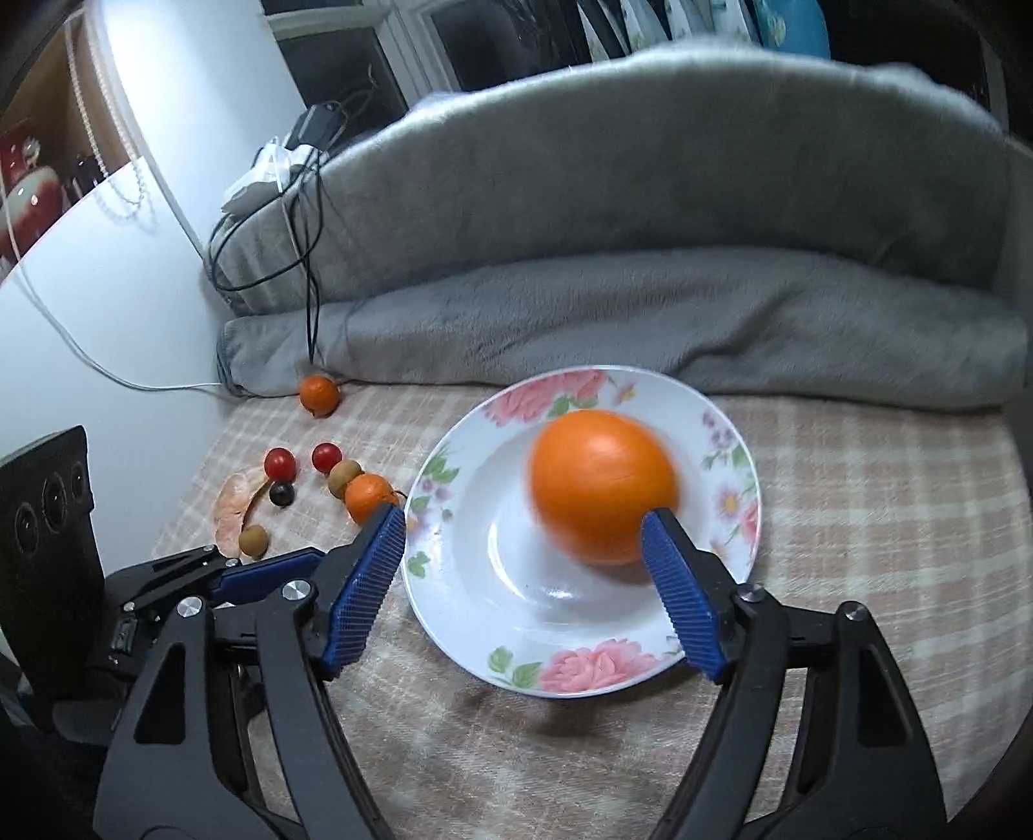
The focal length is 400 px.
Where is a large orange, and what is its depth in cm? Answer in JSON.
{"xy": [600, 470], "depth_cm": 14.8}
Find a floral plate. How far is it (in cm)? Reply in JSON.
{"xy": [540, 622], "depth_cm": 16.6}
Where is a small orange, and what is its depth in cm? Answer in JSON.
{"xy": [367, 491], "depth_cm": 22.8}
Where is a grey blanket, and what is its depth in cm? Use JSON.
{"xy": [722, 319], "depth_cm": 21.1}
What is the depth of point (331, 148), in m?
0.281
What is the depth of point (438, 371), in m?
0.317
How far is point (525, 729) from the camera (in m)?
0.139
